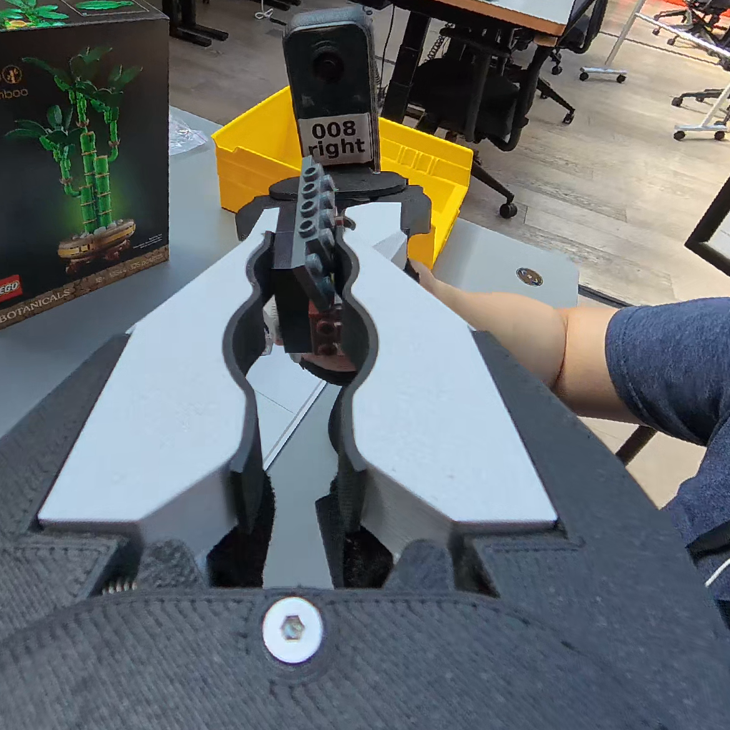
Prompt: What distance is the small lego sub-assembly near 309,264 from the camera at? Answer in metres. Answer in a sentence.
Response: From the lens, the small lego sub-assembly near 309,264 is about 0.117 metres away.

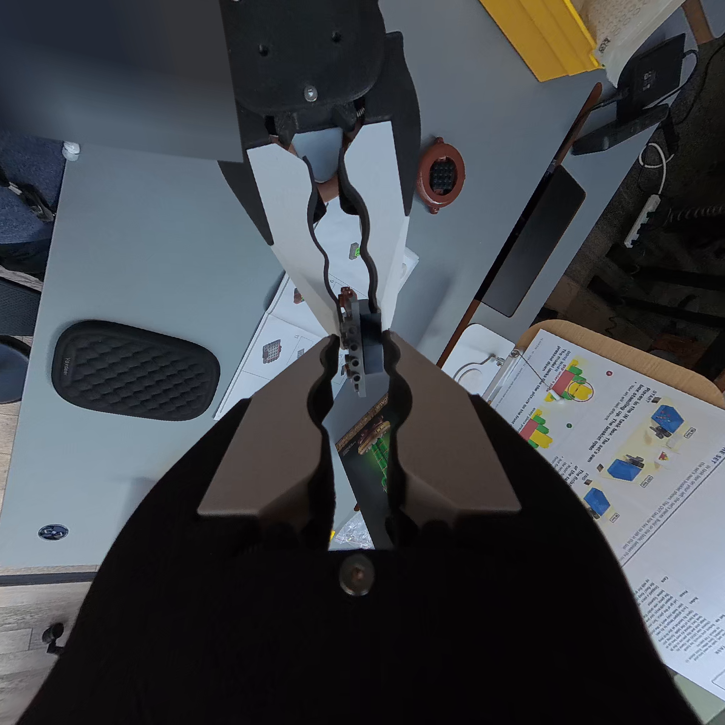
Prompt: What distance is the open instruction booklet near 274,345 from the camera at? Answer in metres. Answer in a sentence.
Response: From the lens, the open instruction booklet near 274,345 is about 0.477 metres away.

